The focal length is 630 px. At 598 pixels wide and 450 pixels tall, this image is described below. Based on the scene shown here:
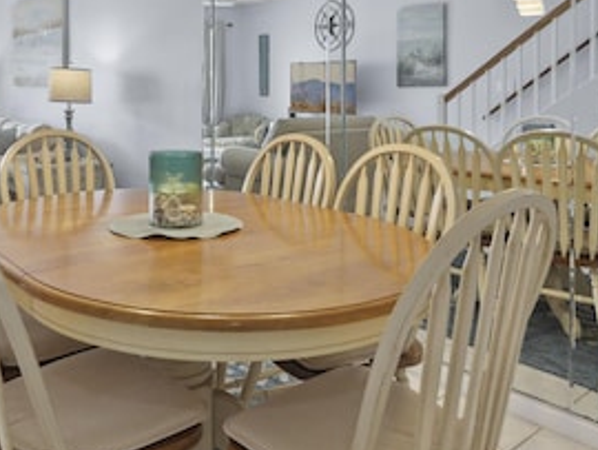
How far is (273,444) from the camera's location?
1.22 m

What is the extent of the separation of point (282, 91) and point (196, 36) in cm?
78

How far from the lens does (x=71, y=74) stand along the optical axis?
4.46 meters

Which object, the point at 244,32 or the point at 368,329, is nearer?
the point at 368,329

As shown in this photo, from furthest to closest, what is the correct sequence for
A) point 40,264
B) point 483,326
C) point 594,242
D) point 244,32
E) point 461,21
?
point 244,32, point 461,21, point 594,242, point 40,264, point 483,326

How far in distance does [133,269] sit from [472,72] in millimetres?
2081

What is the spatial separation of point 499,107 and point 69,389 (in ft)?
6.91

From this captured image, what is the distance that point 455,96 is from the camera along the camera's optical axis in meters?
2.96

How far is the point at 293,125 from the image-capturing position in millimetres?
3417

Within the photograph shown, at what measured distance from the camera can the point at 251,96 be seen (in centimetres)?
361

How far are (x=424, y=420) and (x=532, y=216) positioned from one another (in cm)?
35

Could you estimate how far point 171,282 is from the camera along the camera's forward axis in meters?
1.23

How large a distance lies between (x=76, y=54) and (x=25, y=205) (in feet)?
11.7

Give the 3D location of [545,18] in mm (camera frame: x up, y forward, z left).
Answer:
(808, 2443, -939)

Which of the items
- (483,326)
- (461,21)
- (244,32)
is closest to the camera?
(483,326)

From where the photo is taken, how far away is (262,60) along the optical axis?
3526 mm

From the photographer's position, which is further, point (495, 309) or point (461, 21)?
point (461, 21)

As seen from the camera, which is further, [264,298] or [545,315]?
[545,315]

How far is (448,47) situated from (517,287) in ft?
6.94

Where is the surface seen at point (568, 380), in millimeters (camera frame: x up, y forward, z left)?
(-502, 2462, -910)

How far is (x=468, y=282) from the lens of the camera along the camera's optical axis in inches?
38.4

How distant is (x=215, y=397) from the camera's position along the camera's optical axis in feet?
6.08

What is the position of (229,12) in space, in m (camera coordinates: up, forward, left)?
(1.28, 3.58, 0.42)
